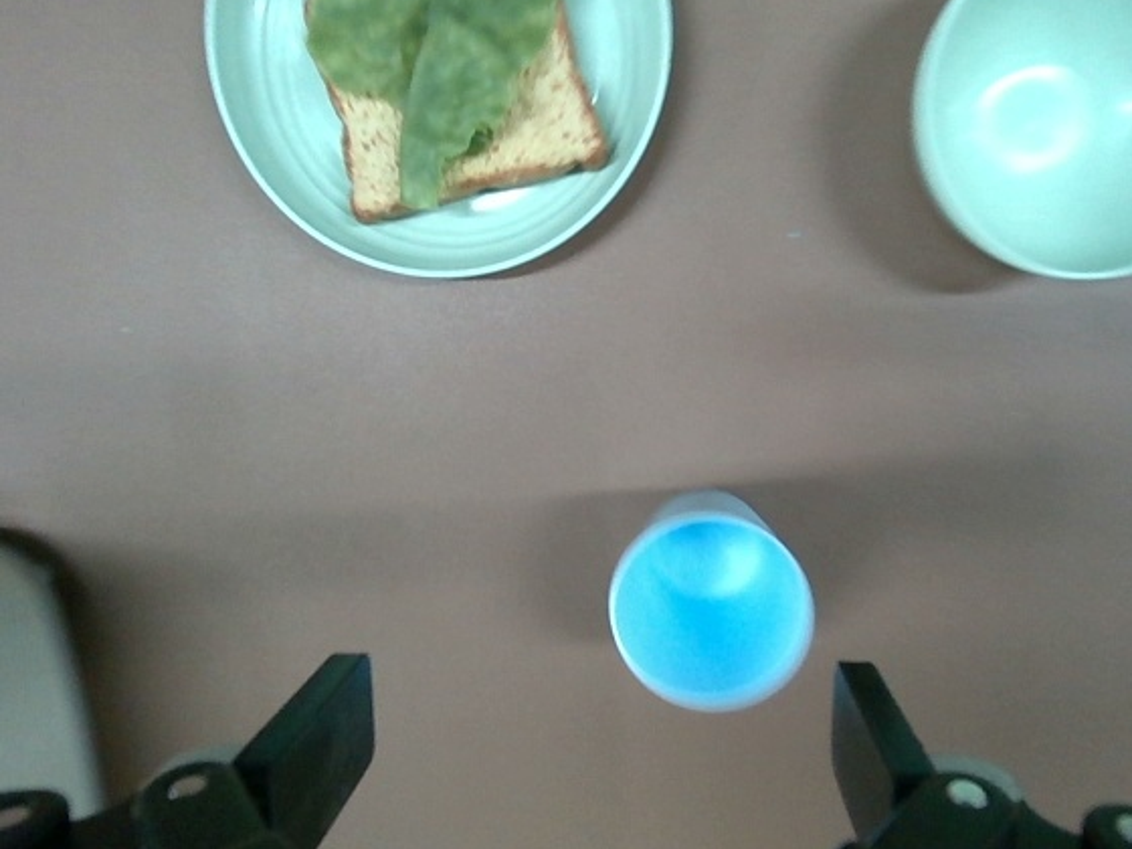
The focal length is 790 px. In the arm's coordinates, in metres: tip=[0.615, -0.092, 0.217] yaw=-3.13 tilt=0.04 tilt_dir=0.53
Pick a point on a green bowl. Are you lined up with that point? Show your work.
Green bowl: pixel (1102, 96)
Spot straight below the gripper: (646, 488)
Gap right in the picture ≈ 0.202 m
Gap up in the picture ≈ 0.173 m
Picture right, in the arm's axes = (cos(yaw), sin(yaw)) = (cos(-3.13), sin(-3.13)) = (-1.000, -0.012)
Picture up, in the arm's axes = (-sin(yaw), cos(yaw)) = (0.012, -1.000)
Move = gap right · picture right + gap up · picture up = 0.202 · (-1.000, -0.012) + 0.173 · (0.012, -1.000) = (-0.200, -0.175) m
Target = tip + move = (0.615, -0.092) + (-0.200, -0.175) = (0.415, -0.267) m
Length of the move = √((-0.200)² + (-0.175)²) = 0.266 m
Lined up (within 0.02 m)? 0.266 ≥ 0.02, so no
